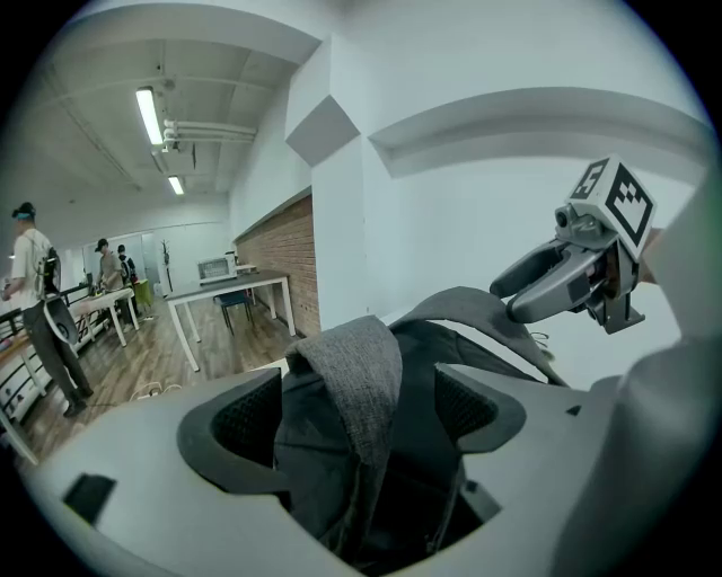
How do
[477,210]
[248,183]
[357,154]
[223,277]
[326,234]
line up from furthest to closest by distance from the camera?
[248,183]
[223,277]
[326,234]
[357,154]
[477,210]

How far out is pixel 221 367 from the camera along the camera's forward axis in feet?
4.645

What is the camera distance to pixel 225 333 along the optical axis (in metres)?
2.132

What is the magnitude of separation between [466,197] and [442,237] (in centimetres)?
17.6

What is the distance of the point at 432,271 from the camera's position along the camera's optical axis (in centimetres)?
68.9

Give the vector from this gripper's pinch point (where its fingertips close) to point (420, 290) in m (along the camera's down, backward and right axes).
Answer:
(-0.041, -0.636, 0.265)

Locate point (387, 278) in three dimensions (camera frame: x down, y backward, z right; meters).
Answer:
(-0.040, -0.788, 0.130)

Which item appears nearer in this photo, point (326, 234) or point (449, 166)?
point (449, 166)

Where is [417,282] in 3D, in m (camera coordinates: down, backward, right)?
(-0.023, -0.749, 0.264)

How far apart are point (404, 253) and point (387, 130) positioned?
529mm

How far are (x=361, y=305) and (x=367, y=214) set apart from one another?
0.390 meters

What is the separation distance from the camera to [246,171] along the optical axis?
2.280 meters

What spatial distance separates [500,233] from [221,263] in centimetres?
235.5

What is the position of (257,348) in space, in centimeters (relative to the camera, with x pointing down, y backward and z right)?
(72.8, -179.0, -120.3)

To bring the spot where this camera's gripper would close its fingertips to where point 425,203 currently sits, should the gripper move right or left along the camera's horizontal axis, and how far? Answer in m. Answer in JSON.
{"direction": "right", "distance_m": 0.268}

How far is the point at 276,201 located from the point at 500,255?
173.9 centimetres

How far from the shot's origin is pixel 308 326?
1.750m

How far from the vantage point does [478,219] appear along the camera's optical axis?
0.515 metres

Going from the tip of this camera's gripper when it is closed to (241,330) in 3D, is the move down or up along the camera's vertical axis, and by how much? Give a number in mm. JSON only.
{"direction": "down", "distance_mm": 590}

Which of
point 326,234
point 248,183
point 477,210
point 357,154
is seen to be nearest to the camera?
point 477,210

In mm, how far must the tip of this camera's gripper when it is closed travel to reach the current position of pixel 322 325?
1014

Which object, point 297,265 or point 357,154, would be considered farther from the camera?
point 297,265

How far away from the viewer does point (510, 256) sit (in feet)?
1.525

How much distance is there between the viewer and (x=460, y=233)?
57.5 cm

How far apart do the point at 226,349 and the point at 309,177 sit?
2140mm

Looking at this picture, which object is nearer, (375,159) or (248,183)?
(375,159)

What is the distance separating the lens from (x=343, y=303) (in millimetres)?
858
